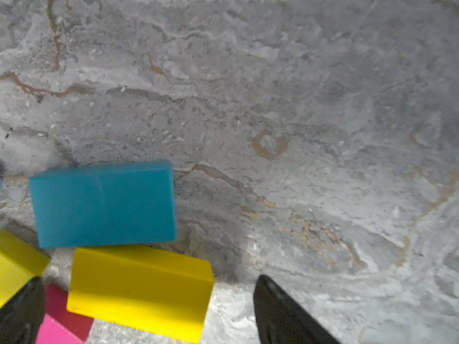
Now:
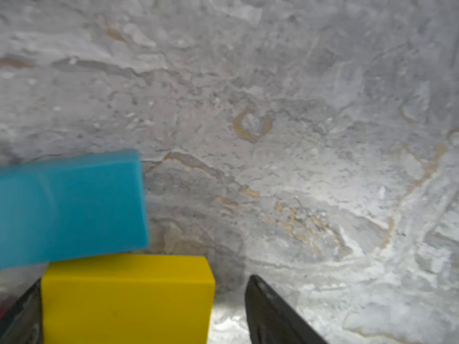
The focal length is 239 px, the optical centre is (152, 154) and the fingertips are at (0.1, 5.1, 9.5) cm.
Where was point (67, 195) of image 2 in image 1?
[113, 193]
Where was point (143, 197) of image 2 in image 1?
[173, 200]
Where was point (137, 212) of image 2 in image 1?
[168, 212]
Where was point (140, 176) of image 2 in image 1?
[171, 183]
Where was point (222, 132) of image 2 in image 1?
[242, 150]
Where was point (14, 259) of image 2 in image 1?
[70, 241]
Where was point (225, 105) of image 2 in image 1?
[246, 127]
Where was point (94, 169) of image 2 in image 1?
[135, 174]
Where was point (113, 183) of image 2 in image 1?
[150, 187]
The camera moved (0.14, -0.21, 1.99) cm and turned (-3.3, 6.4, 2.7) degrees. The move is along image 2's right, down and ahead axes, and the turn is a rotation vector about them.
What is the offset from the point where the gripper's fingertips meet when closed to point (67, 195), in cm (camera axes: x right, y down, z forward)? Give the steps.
Same point in image 1: (113, 193)
Lens distortion: small
Without the rotation = (113, 193) rotated by (3.3, -6.4, -2.7) degrees = (87, 182)
Parallax in x = 87 - 67 = 20 px
Pixels from centre = 87 - 152 = -65 px
Depth = (focal length * move right - pixels from centre * move ahead) / parallax = (239 * 0.14 - (-65) * 1.99) / 20 = (33.46 - (-129.35)) / 20 = 162.81 / 20 = 8.1 cm
Right of the camera = (x - centre x) * depth / focal length = (67 - 152) * 8.1 / 239 = -2.9 cm
Down from the camera = (y - centre y) * depth / focal length = (195 - 154) * 8.1 / 239 = 1.4 cm
From the fingertips = (right, down, depth) - fingertips = (-2.9, 1.4, 8.1) - (0.1, 5.1, 9.5) = (-3.0, -3.7, -1.4) cm
Between the fingers? no
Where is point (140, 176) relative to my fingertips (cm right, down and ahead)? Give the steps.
Same point in image 1: (171, 183)
Lens distortion: small
Without the rotation = (171, 183) rotated by (3.3, -6.4, -2.7) degrees = (145, 169)
Parallax in y = 169 - 176 = -7 px, too small to triangulate
Depth by eye: about 7.9 cm
Right of the camera = (x - centre x) * depth / focal length = (140 - 152) * 7.9 / 239 = -0.4 cm
Down from the camera = (y - centre y) * depth / focal length = (176 - 154) * 7.9 / 239 = 0.7 cm
From the fingertips = (right, down, depth) - fingertips = (-0.4, 0.7, 7.9) - (0.1, 5.1, 9.5) = (-0.5, -4.4, -1.6) cm
Between the fingers? no
